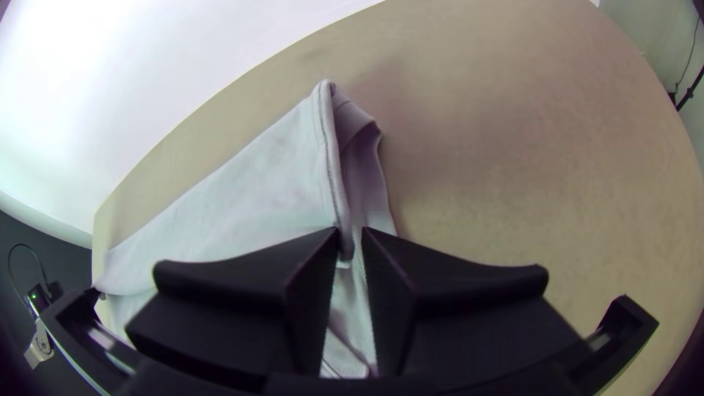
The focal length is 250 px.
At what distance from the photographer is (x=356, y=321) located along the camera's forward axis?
0.404 ft

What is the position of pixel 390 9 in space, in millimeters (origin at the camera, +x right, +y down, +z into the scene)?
(40, -157, 214)

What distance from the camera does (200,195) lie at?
7.42 inches

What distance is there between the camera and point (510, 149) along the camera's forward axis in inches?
5.07

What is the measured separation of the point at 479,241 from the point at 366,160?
82 millimetres

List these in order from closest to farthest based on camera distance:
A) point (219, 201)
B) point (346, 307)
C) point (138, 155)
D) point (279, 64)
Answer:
point (346, 307) < point (219, 201) < point (279, 64) < point (138, 155)

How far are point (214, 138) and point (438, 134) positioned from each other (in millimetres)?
230

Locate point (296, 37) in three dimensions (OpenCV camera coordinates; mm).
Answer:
(-65, -155, 269)

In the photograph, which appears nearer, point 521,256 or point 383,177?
point 521,256

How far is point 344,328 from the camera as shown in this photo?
0.407 ft

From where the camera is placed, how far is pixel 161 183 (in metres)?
0.279

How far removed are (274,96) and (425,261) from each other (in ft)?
0.706

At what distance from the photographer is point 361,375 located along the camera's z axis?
10.9 centimetres

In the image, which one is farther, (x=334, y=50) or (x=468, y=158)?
(x=334, y=50)

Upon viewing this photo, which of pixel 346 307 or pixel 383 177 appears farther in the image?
pixel 383 177

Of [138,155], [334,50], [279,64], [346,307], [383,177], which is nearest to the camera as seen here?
[346,307]

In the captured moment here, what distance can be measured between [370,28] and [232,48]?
0.176 meters

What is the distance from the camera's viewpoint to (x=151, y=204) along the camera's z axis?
0.908ft

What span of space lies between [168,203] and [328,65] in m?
0.252

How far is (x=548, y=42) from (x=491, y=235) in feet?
0.530

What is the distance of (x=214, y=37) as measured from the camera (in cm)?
24.4

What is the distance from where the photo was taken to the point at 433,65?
0.171 meters

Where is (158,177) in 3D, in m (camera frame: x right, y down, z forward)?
(-0.284, 0.014, 0.292)
